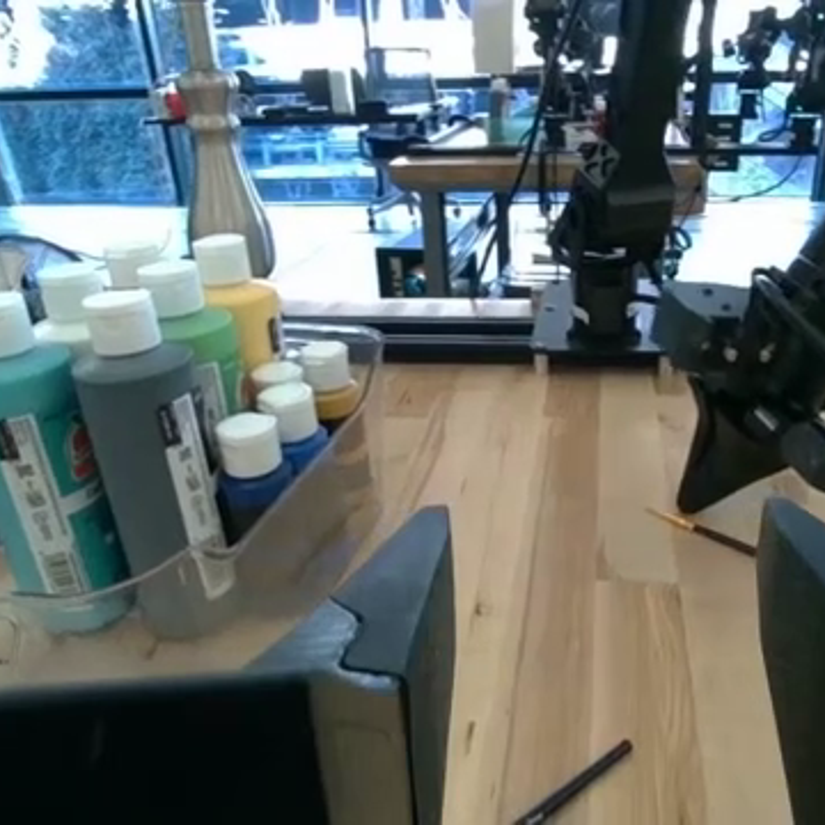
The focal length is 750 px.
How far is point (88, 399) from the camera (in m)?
0.310
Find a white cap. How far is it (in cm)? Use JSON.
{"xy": [120, 310], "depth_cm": 30.6}
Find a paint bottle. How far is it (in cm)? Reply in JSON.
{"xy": [8, 388], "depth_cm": 30.5}
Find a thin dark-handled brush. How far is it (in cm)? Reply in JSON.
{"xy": [681, 523], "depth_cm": 43.6}
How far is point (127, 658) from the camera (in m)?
0.351
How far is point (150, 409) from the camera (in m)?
0.312
